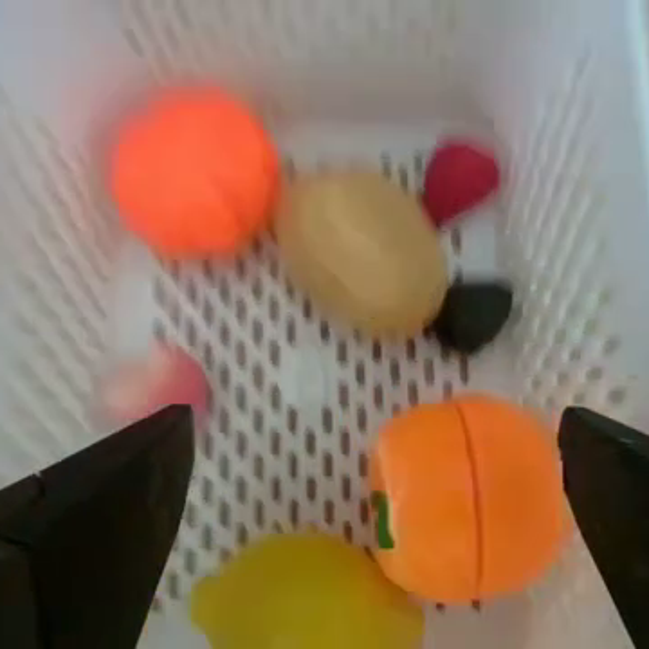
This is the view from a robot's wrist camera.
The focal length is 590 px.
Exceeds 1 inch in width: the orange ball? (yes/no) Yes.
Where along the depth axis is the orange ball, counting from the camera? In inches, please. 6.2 inches.
